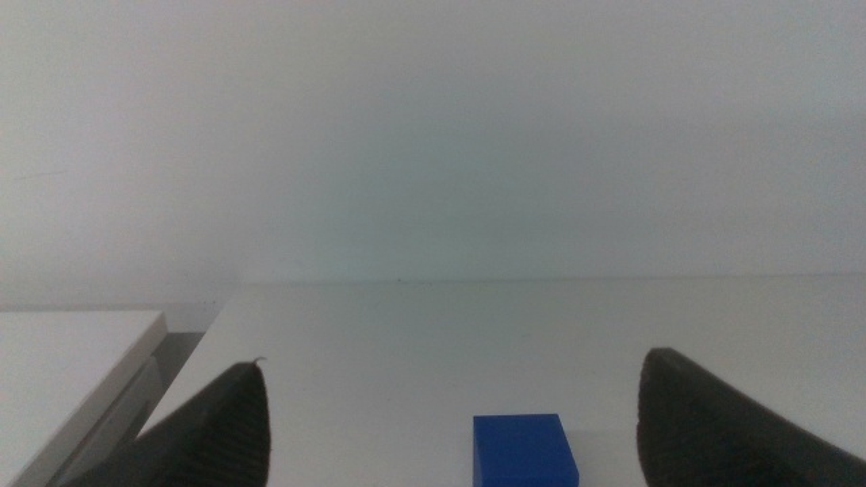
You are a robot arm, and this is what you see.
**Question:** What is the current distance between the fingertips and the blue cube?
**Answer:** 23.2 centimetres.

